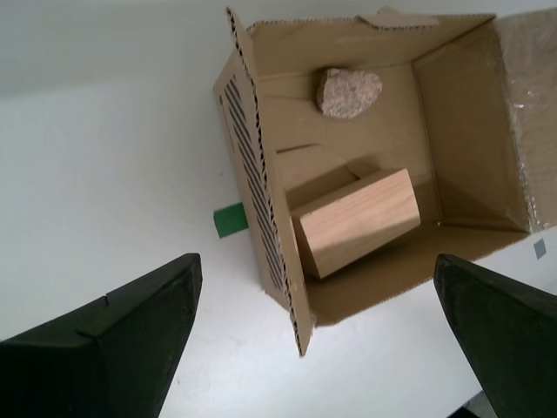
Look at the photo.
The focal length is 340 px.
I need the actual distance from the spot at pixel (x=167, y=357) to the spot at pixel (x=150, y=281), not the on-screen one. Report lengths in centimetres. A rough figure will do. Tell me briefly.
Estimated: 2 cm.
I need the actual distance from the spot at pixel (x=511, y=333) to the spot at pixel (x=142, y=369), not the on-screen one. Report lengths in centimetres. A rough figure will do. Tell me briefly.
Estimated: 8 cm.
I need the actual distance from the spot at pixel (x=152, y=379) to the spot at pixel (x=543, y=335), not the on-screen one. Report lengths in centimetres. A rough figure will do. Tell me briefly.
Estimated: 8 cm.
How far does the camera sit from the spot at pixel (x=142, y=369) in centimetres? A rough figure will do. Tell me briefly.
Maybe 7 cm.
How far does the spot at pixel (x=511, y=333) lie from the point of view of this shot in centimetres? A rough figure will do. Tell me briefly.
That's 7 cm.
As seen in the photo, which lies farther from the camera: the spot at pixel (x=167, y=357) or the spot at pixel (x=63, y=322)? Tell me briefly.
It would be the spot at pixel (x=167, y=357).
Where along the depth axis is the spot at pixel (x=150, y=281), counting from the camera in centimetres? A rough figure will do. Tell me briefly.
8 cm.
